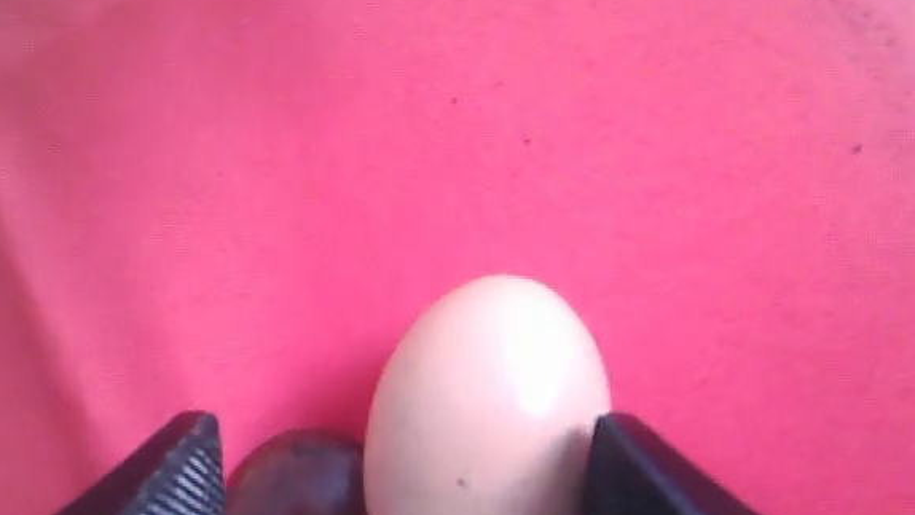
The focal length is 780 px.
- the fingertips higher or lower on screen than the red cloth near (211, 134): lower
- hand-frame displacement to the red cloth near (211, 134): left 2 in, up 1 in, forward 3 in
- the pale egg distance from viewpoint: 5 in
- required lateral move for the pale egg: right
